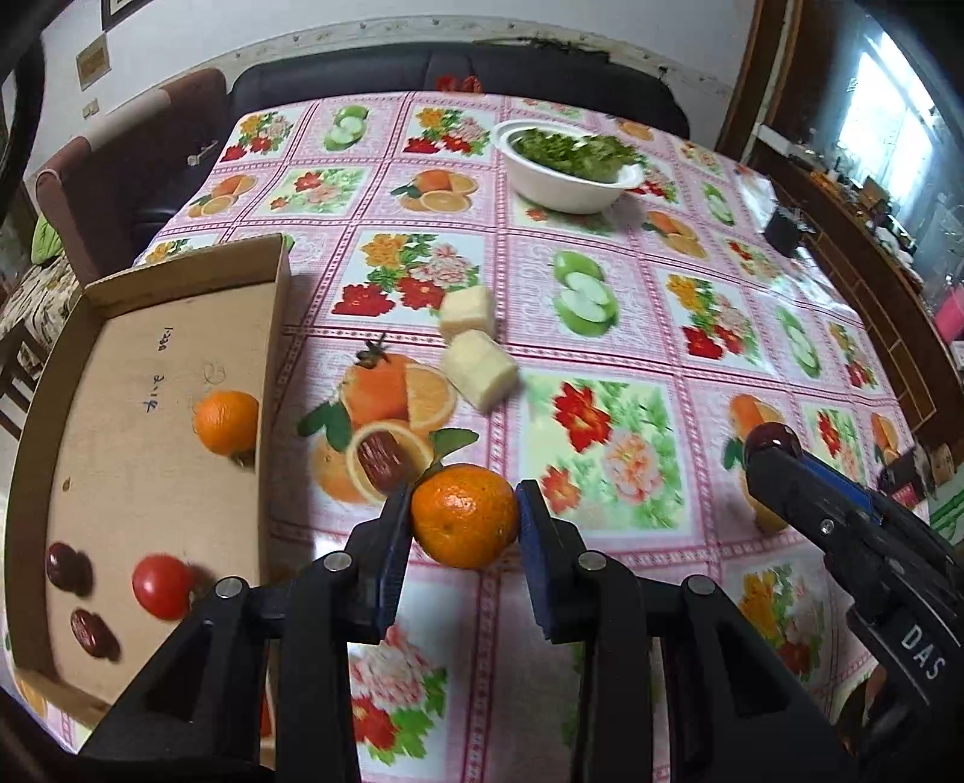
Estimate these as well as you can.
How much is the width of the tangerine? Tell me briefly.
It's about 3.2 centimetres across.

Estimate the distance between the camera and the box. Tell me briefly.
Looks like 16.5 centimetres.

What distance is there between the tangerine seen at (464, 517) and the box seen at (144, 421)? Tell me briefly.
Looks like 20.8 centimetres.

Range to the tangerine? Tell me briefly.
Roughly 9.9 centimetres.

